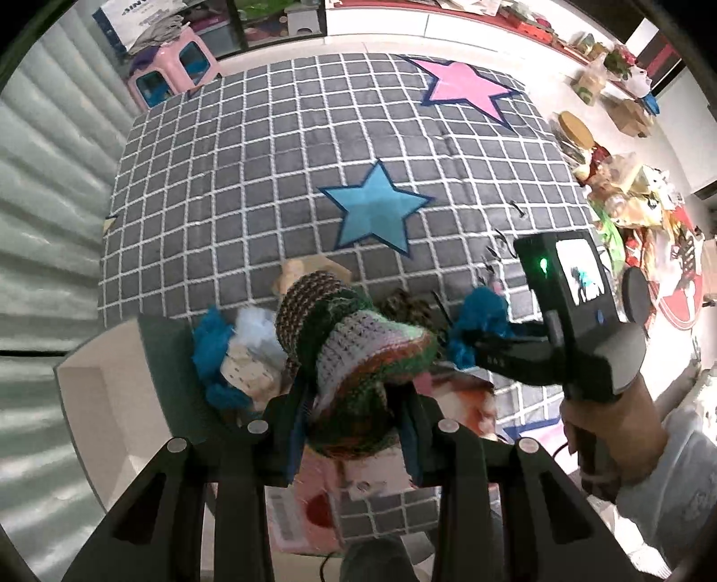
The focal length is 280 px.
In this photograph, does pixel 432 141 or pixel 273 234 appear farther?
pixel 432 141

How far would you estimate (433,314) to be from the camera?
0.938 ft

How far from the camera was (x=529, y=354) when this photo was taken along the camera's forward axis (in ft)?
0.52

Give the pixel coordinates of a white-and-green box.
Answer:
(112, 403)

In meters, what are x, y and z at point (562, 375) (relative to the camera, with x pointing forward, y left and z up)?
(0.136, -0.136, -0.046)

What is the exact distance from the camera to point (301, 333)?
0.11 m

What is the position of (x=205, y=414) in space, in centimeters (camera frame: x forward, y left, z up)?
(23.1, 14.6, -10.9)

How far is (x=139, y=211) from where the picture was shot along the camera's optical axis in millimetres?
276

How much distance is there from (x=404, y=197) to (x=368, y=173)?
2.16 inches

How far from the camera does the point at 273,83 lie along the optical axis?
0.34 m

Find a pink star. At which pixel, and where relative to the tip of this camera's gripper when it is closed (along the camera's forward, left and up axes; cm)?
(466, 90), offset (23.7, -21.7, 44.0)

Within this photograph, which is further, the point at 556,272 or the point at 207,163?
the point at 207,163

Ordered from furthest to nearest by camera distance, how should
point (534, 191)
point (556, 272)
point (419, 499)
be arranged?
point (534, 191), point (419, 499), point (556, 272)

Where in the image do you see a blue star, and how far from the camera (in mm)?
(377, 211), 307 mm

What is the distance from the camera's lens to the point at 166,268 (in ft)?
0.87

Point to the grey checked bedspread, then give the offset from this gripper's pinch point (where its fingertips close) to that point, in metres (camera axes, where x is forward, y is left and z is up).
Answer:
(269, 157), offset (0.179, 0.107, 0.226)

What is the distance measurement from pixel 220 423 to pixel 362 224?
26.7 cm

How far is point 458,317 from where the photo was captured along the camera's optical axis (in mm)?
288

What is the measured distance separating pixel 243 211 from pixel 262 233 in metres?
0.04

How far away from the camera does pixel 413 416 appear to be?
85mm
